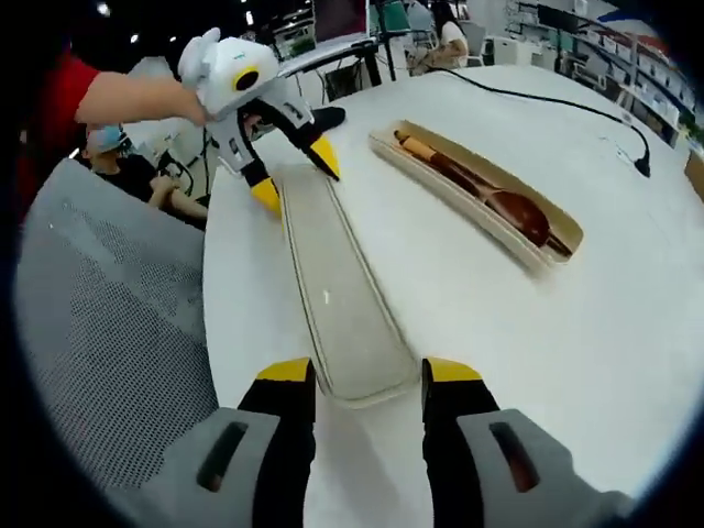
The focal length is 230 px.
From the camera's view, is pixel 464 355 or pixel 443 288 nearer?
pixel 464 355

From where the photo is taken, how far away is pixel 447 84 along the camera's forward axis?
0.372m

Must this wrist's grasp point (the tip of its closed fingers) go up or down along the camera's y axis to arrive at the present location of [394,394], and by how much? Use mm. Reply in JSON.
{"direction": "down", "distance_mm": 20}

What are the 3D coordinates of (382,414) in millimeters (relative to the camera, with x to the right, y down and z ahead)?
(10, 91, 111)

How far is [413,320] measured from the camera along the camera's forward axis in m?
0.138

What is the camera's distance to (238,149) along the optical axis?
18.2 centimetres

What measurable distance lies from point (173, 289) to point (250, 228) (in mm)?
123

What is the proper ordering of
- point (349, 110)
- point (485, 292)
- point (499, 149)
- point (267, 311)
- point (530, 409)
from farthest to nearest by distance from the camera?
1. point (349, 110)
2. point (499, 149)
3. point (267, 311)
4. point (485, 292)
5. point (530, 409)

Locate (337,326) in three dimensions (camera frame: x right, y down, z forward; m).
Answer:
(-0.018, 0.044, 0.142)

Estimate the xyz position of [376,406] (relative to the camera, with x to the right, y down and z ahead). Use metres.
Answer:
(0.007, 0.087, 0.114)

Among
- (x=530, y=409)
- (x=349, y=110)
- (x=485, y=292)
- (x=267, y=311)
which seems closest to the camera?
(x=530, y=409)

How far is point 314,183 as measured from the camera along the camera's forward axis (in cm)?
22.8

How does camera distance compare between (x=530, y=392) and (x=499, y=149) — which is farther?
(x=499, y=149)

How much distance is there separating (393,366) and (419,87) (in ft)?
1.626

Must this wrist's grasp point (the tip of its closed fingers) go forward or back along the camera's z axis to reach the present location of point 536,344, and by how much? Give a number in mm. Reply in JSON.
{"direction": "back", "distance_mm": 23}

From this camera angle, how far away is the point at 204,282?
21.4 cm

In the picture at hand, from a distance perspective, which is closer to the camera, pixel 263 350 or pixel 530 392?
pixel 530 392

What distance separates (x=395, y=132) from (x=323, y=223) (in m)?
0.156

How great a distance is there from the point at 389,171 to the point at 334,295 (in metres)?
0.141

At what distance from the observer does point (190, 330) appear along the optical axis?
0.192m

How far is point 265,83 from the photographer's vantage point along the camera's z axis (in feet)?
0.508

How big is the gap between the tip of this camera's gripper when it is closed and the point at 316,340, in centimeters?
4.3

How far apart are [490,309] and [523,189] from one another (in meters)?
0.098

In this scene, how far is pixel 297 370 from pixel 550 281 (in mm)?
164

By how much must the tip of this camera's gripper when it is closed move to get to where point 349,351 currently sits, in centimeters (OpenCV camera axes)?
(-2.1, 0.2, 0.3)

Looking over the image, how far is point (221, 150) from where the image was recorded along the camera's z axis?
17.4 centimetres

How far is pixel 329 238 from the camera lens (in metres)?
0.179
